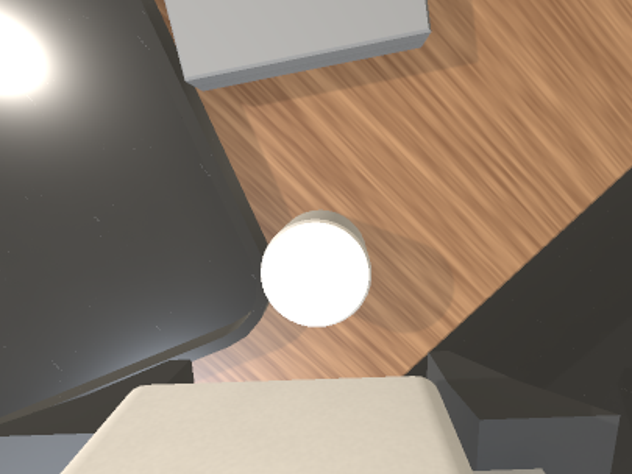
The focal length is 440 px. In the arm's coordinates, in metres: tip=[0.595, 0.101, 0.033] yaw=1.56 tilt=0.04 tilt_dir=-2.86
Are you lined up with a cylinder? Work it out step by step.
Cylinder: at (317, 268)
Where the gripper would land: (323, 291)
Error right in the picture ≈ -0.002 m
Error up in the picture ≈ 0.011 m
Picture right, in the arm's axes = (cos(yaw), sin(yaw)) = (cos(1.56), sin(1.56)) = (0.011, 1.000)
Picture up, in the arm's axes = (-sin(yaw), cos(yaw)) = (-1.000, 0.011)
Move = error right · picture right + error up · picture up = -0.002 · (0.011, 1.000) + 0.011 · (-1.000, 0.011) = (-0.011, -0.002) m
Goal = tip + move = (0.595, 0.101) + (-0.011, -0.002) = (0.584, 0.099) m
Distance to move = √((-0.011)² + (-0.002)²) = 0.011 m
Lined up (within 0.02 m)? 0.011 < 0.02, so yes
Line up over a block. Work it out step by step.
Block: at (298, 0)
Where the gripper would land: (323, 291)
Error right in the picture ≈ -0.007 m
Error up in the picture ≈ 0.137 m
Picture right, in the arm's axes = (cos(yaw), sin(yaw)) = (cos(1.56), sin(1.56)) = (0.011, 1.000)
Picture up, in the arm's axes = (-sin(yaw), cos(yaw)) = (-1.000, 0.011)
Move = error right · picture right + error up · picture up = -0.007 · (0.011, 1.000) + 0.137 · (-1.000, 0.011) = (-0.137, -0.005) m
Goal = tip + move = (0.595, 0.101) + (-0.137, -0.005) = (0.458, 0.096) m
Distance to move = √((-0.137)² + (-0.005)²) = 0.137 m
Lined up already (within 0.02 m)? 0.137 ≥ 0.02, so no
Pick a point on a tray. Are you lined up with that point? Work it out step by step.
Tray: at (22, 175)
Where the gripper would land: (323, 291)
Error right in the picture ≈ -0.174 m
Error up in the picture ≈ 0.060 m
Picture right, in the arm's axes = (cos(yaw), sin(yaw)) = (cos(1.56), sin(1.56)) = (0.011, 1.000)
Picture up, in the arm's axes = (-sin(yaw), cos(yaw)) = (-1.000, 0.011)
Move = error right · picture right + error up · picture up = -0.174 · (0.011, 1.000) + 0.060 · (-1.000, 0.011) = (-0.062, -0.173) m
Goal = tip + move = (0.595, 0.101) + (-0.062, -0.173) = (0.533, -0.072) m
Distance to move = √((-0.062)² + (-0.173)²) = 0.184 m
Lined up (within 0.02 m)? 0.184 ≥ 0.02, so no
